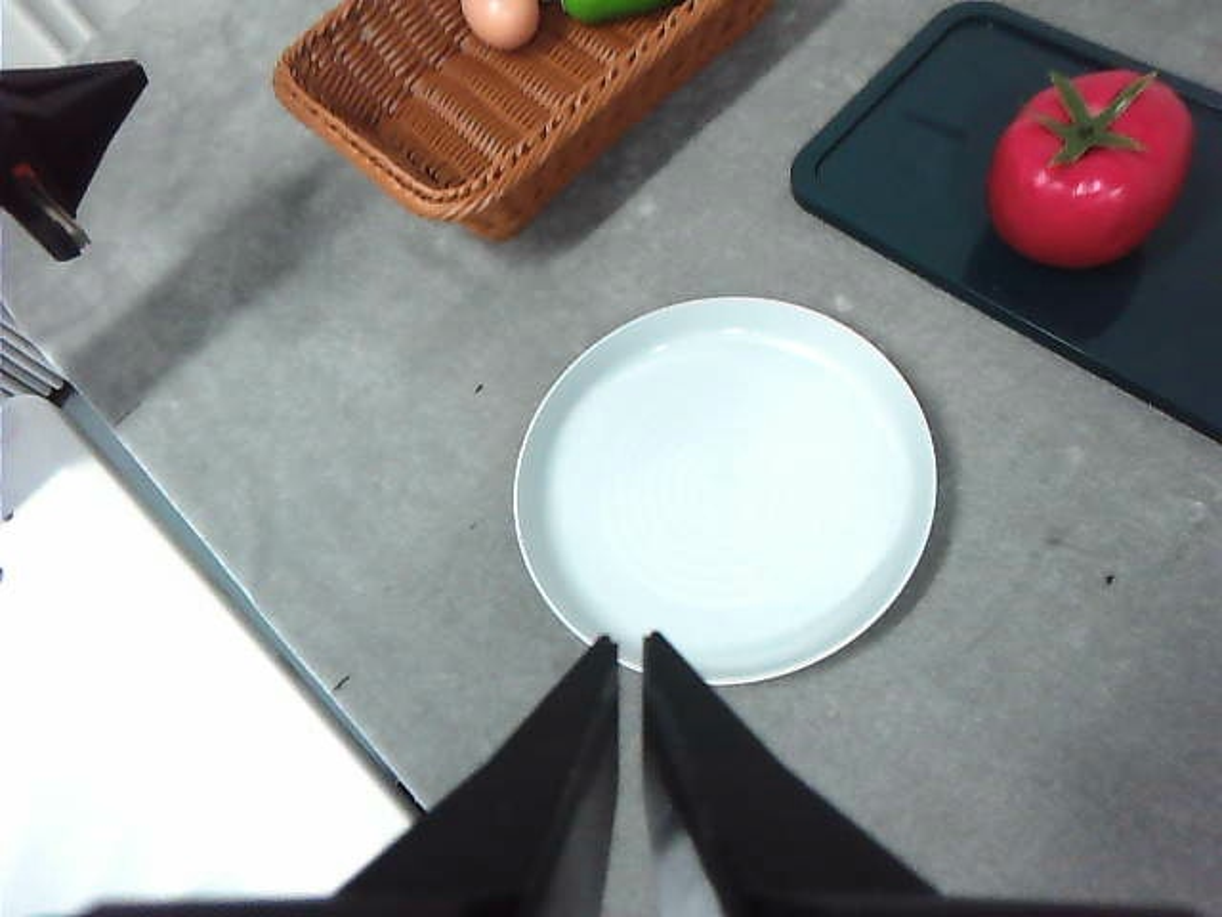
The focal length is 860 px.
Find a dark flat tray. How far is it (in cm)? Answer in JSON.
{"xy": [953, 174], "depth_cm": 43.6}
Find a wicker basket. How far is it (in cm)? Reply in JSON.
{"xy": [497, 96], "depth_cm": 52.9}
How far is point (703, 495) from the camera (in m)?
0.391
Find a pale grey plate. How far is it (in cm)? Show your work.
Location: (724, 490)
Endpoints: (531, 421), (923, 549)
Size in the image = sqrt((923 - 531)^2 + (549 - 421)^2) = 412 px
Actual size ≈ 18.6 cm
Depth = focal length * actual size / size in the image = 860 * 18.6 / 412 = 38.8 cm
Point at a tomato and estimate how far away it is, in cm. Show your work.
Location: (1089, 169)
Endpoints: (1091, 73), (1091, 266)
Size in the image = 266 - 73 = 193 px
Actual size ≈ 8.1 cm
Depth = focal length * actual size / size in the image = 860 * 8.1 / 193 = 36.1 cm
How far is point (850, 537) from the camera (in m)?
0.367
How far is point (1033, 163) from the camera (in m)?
0.363
